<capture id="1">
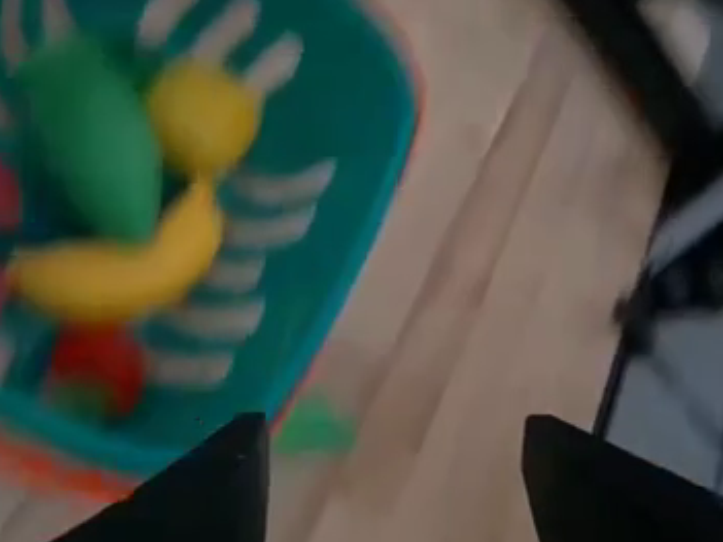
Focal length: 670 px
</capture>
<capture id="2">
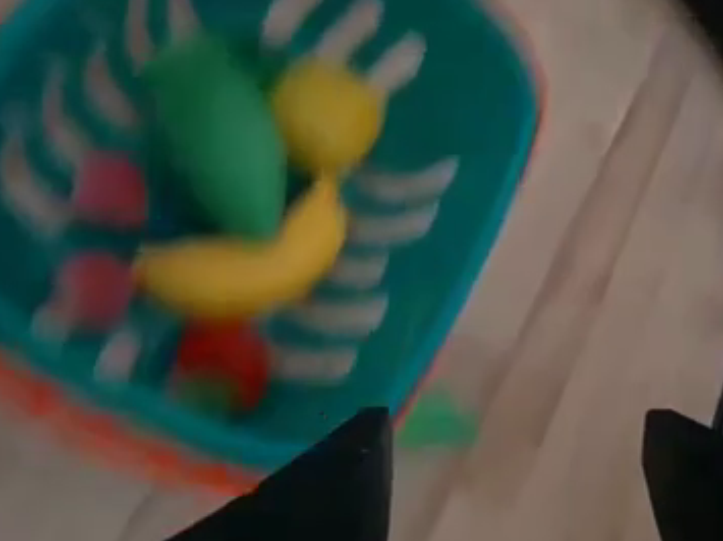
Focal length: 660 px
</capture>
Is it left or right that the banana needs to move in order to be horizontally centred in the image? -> right
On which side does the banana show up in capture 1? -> left
